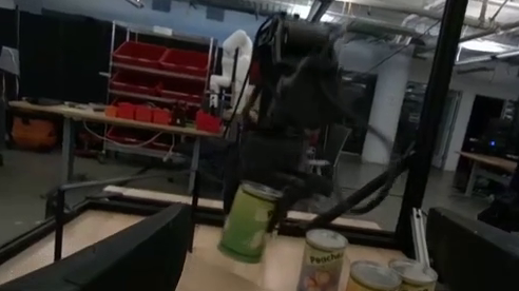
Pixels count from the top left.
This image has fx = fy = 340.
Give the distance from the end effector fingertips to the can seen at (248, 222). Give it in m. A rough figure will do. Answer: 0.35 metres
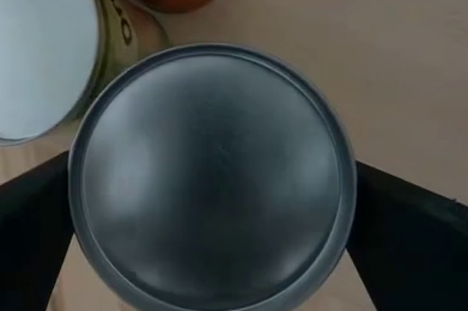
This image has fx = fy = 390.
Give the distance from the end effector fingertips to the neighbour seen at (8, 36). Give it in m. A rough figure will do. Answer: 0.07 metres
